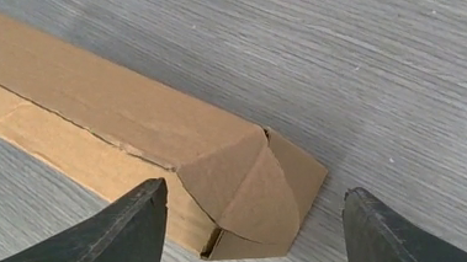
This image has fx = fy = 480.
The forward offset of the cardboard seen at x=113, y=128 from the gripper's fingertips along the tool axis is 1.7 centimeters.
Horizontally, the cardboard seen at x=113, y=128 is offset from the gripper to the left.
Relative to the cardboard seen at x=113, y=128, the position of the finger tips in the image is lower.
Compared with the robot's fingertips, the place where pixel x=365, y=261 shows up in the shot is lower.
